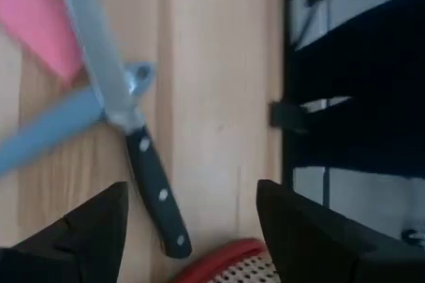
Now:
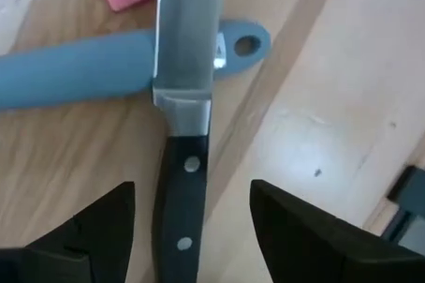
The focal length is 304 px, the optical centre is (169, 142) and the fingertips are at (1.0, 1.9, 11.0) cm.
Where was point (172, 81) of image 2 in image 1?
[114, 103]
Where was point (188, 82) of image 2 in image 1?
[123, 101]
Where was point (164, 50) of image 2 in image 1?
[102, 90]
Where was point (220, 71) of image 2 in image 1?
[135, 92]
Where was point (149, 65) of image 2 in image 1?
[96, 103]
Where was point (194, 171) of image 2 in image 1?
[149, 146]
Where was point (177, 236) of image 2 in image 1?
[159, 189]
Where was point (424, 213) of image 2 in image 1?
[295, 126]
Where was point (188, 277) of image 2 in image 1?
[175, 217]
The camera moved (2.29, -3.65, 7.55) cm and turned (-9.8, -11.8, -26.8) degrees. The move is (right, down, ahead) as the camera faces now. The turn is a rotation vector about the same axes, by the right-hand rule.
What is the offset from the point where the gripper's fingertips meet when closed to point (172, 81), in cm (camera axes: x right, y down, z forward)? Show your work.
Match in image 1: (114, 103)
Lens distortion: small
With the camera's turn undone = (114, 103) rotated by (9.8, 11.8, 26.8) degrees = (211, 44)
Disparity in x = 211 - 172 = 39 px
Pixels from centre = 211 - 169 = 42 px
Depth = (focal length × move right - pixels from centre × move ahead) / disparity = (304 × 2.29 - 42 × 7.55) / 39 = (696.16 - 317.1) / 39 = 379.06 / 39 = 9.7 cm
Right of the camera = (x - centre x) × depth / focal length = (172 - 169) × 9.7 / 304 = 0.1 cm
Down from the camera = (y - centre y) × depth / focal length = (81 - 142) × 9.7 / 304 = -1.9 cm
From the fingertips = (right, down, depth) - fingertips = (0.1, -1.9, 9.7) - (1.0, 1.9, 11.0) = (-0.9, -3.8, -1.3) cm
Between the fingers? no
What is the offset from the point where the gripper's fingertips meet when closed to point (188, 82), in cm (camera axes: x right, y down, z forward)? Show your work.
Match in image 1: (123, 101)
Lens distortion: small
With the camera's turn undone = (123, 101) rotated by (9.8, 11.8, 26.8) degrees = (220, 46)
Disparity in y = 46 - 82 = -36 px
Pixels from centre = 46 - 142 = -96 px
Depth = (focal length × move down - pixels from centre × move ahead) / disparity = (304 × (-3.65) - (-96) × 7.55) / (-36) = (-1109.6 - (-724.8)) / (-36) = -384.8 / (-36) = 10.7 cm
Right of the camera = (x - centre x) × depth / focal length = (188 - 169) × 10.7 / 304 = 0.7 cm
Down from the camera = (y - centre y) × depth / focal length = (82 - 142) × 10.7 / 304 = -2.1 cm
From the fingertips = (right, down, depth) - fingertips = (0.7, -2.1, 10.7) - (1.0, 1.9, 11.0) = (-0.3, -4.0, -0.3) cm
Between the fingers? no
